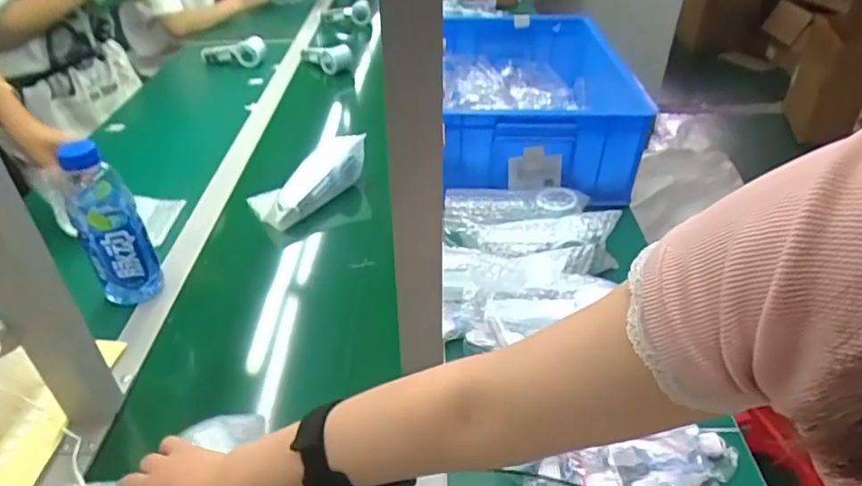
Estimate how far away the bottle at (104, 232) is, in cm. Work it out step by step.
Endpoints: (74, 140), (139, 303)
True span ≈ 20.9 cm
Span in the image = √((139 - 74)² + (303 - 140)²) = 175 px
Focal length ≈ 580 px
Distance from the camera = focal length · true span / span in the image = 580 · 20.9 / 175 = 69.3 cm
